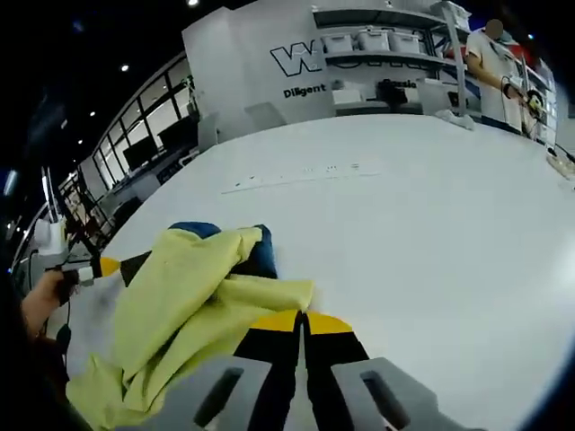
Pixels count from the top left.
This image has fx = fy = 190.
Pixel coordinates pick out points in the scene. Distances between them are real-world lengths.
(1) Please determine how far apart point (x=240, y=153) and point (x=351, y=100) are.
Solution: 149 centimetres or so.
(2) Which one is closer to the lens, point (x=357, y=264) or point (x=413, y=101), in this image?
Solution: Looks like point (x=357, y=264).
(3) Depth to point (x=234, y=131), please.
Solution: Around 223 centimetres.
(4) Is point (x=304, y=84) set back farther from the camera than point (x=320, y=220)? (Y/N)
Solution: Y
